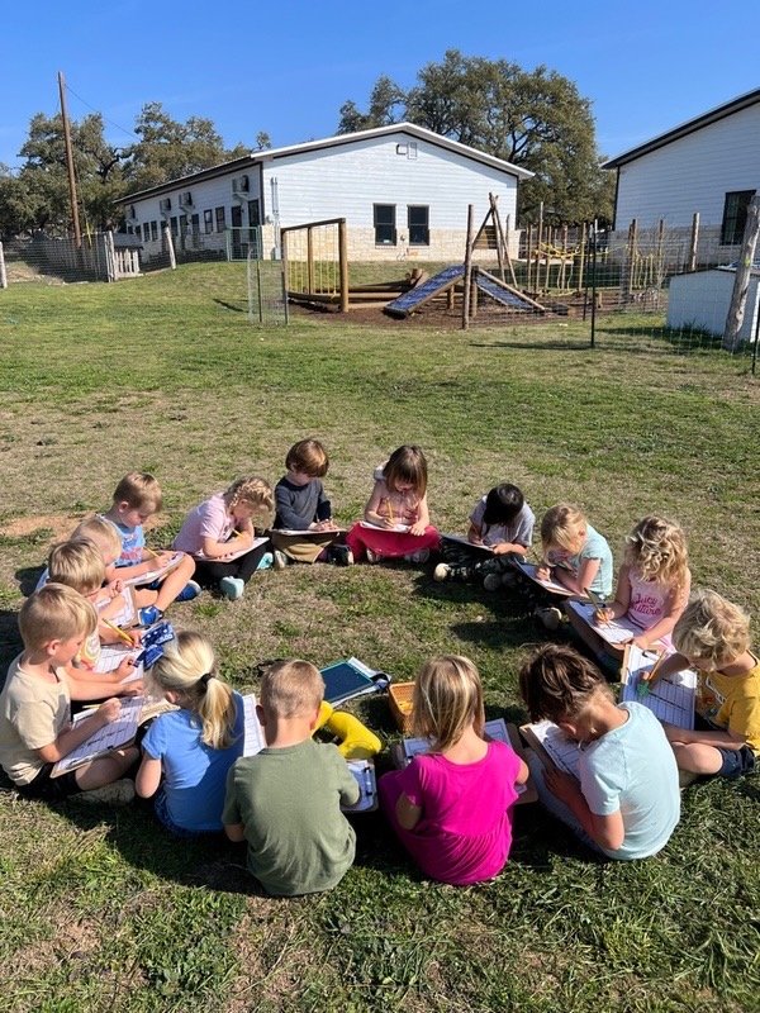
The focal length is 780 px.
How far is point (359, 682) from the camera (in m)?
3.725
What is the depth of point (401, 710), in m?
3.482
